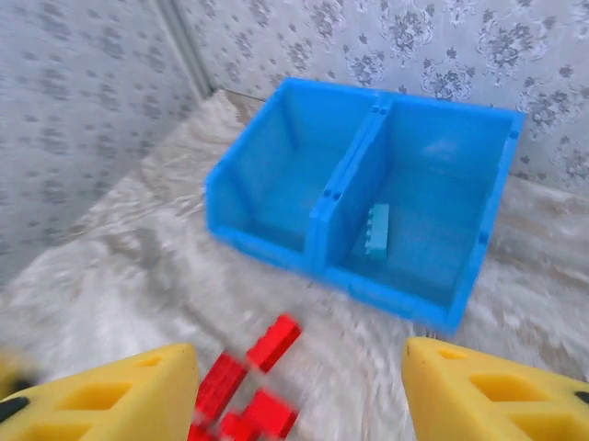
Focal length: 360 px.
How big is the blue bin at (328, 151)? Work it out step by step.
Physical span ≈ 30.0 cm
Edge pixels: (243, 133), (491, 226)
Span in the image = √((491 - 243)² + (226 - 133)²) = 265 px
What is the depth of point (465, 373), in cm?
7.0
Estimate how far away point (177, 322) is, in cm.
45.1
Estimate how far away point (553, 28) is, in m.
0.343
